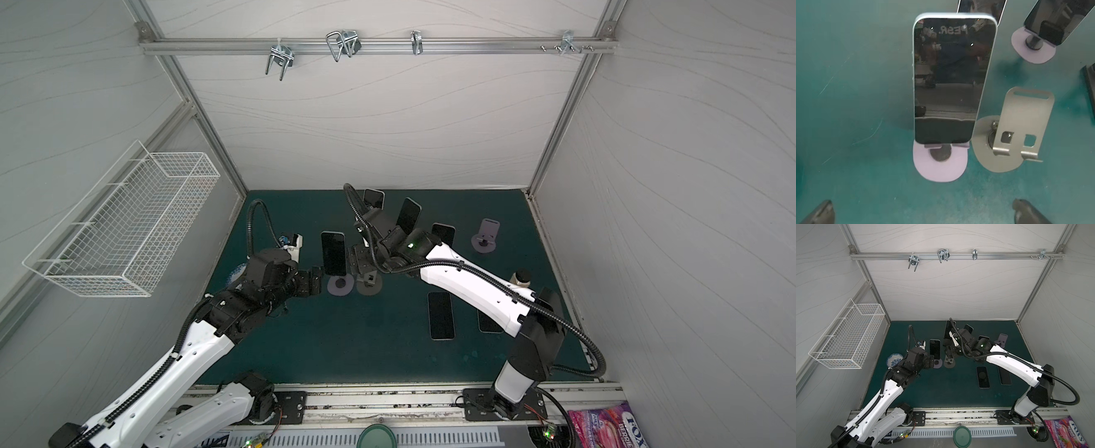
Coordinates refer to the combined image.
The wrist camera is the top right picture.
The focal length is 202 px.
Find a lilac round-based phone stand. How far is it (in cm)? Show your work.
Location: (940, 168)
Edge pixels: (913, 160), (967, 162)
Size in the image = sqrt((967 - 913)^2 + (162 - 160)^2) = 54 px
Actual size: about 8.1 cm
Distance from the camera = focal length * actual size / size in the image = 202 * 8.1 / 54 = 30.3 cm
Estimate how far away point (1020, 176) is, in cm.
30.0
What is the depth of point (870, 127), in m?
0.318
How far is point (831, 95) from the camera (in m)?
0.338
